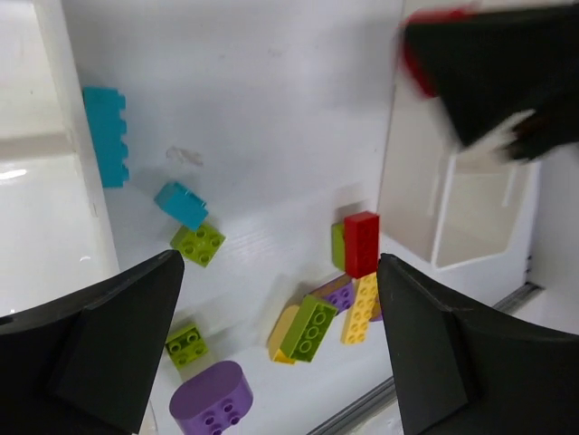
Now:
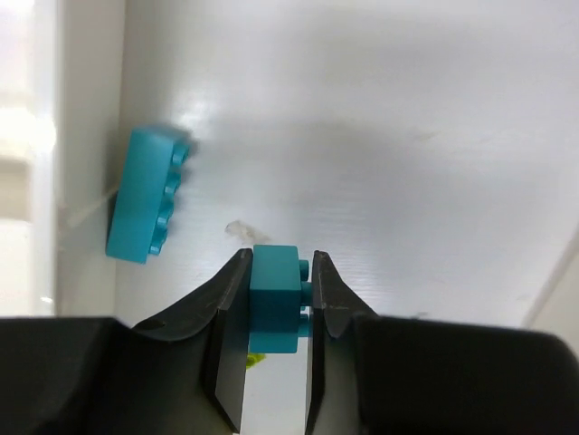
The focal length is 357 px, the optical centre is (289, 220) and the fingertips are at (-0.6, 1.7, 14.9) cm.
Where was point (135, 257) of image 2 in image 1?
[116, 184]
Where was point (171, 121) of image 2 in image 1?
[101, 85]
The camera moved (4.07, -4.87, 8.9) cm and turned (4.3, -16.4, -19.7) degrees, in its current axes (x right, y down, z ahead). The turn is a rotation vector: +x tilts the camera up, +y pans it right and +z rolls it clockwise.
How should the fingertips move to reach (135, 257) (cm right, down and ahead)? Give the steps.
In image 1: (116, 184)
Lens distortion: small
Without the rotation = (116, 184) rotated by (-4.3, 16.4, 19.7) degrees = (244, 178)
Shift in x = 244 − 135 = 109 px
Pixels from centre = 244 − 289 = -45 px
Depth = (focal length × move right − pixels from centre × move ahead) / shift = (357 × 4.07 − (-45) × 8.9) / 109 = (1452.99 − (-400.5)) / 109 = 1853.49 / 109 = 17.0 cm
Right of the camera = (x − centre x) × depth / focal length = (135 − 289) × 17.0 / 357 = -7.3 cm
Down from the camera = (y − centre y) × depth / focal length = (257 − 220) × 17.0 / 357 = 1.8 cm
From the fingertips = (right, down, depth) − fingertips = (-7.3, 1.8, 17.0) − (-0.6, 1.7, 14.9) = (-6.7, 0.1, 2.1) cm
Between the fingers? no
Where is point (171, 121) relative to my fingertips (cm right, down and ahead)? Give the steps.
In image 1: (101, 85)
Lens distortion: small
Without the rotation = (101, 85) rotated by (-4.3, 16.4, 19.7) degrees = (263, 91)
Shift in x = 263 − 171 = 92 px
Pixels from centre = 263 − 289 = -26 px
Depth = (focal length × move right − pixels from centre × move ahead) / shift = (357 × 4.07 − (-26) × 8.9) / 92 = (1452.99 − (-231.4)) / 92 = 1684.39 / 92 = 18.3 cm
Right of the camera = (x − centre x) × depth / focal length = (171 − 289) × 18.3 / 357 = -6.0 cm
Down from the camera = (y − centre y) × depth / focal length = (121 − 220) × 18.3 / 357 = -5.1 cm
From the fingertips = (right, down, depth) − fingertips = (-6.0, -5.1, 18.3) − (-0.6, 1.7, 14.9) = (-5.4, -6.8, 3.4) cm
Between the fingers? no
